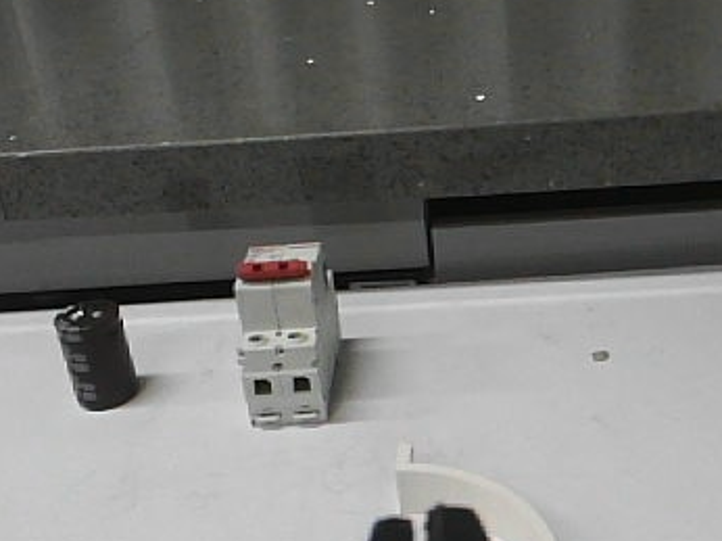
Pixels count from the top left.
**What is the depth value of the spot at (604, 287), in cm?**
The camera is 55.5 centimeters from the spot at (604, 287).

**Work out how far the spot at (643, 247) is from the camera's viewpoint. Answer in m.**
Estimated at 0.570 meters.

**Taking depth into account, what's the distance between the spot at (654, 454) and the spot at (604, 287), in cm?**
It comes to 15.5 centimeters.

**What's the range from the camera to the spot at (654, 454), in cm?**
It's about 41.6 centimeters away.

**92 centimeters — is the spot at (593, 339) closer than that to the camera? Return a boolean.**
true

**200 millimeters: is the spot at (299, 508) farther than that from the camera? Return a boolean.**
true

